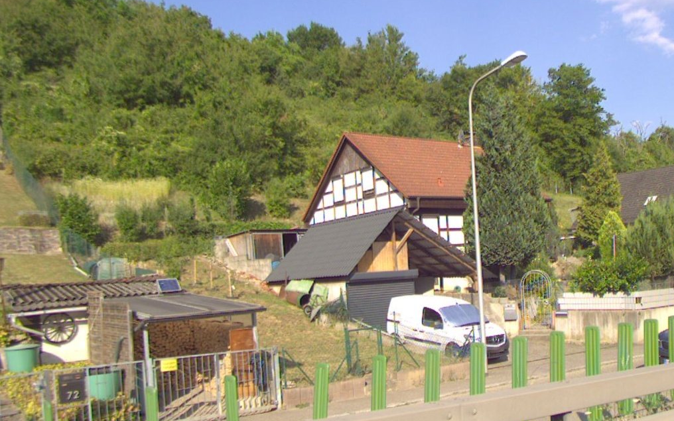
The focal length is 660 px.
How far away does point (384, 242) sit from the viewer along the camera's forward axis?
23.4 metres

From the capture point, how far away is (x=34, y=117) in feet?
151

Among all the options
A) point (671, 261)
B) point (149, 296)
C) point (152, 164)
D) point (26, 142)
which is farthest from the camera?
point (152, 164)

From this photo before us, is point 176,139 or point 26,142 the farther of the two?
point 176,139

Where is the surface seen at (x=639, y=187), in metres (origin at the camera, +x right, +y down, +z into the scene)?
(25.36, -1.93, 53.21)

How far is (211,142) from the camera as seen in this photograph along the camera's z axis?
46.8 m

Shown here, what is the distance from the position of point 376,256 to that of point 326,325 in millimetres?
3107

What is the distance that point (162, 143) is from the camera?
45882 millimetres

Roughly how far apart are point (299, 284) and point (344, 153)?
1344 centimetres

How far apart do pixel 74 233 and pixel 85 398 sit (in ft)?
60.7

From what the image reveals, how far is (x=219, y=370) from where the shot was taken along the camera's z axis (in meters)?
12.9

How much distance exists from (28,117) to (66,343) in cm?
3397

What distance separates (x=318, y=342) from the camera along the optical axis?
749 inches

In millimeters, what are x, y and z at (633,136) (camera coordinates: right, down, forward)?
(32521, -7900, 70179)

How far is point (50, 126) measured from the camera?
45243mm

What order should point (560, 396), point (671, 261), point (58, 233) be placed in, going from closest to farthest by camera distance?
point (560, 396) → point (671, 261) → point (58, 233)

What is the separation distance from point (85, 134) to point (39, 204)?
38.1ft

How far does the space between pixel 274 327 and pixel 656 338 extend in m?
14.2

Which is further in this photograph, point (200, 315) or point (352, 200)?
point (352, 200)

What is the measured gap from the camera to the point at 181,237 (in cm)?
3258

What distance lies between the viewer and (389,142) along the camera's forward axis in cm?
3593

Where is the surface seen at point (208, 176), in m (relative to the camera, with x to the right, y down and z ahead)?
(-7.63, -1.88, 41.15)

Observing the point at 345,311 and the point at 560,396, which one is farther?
the point at 345,311
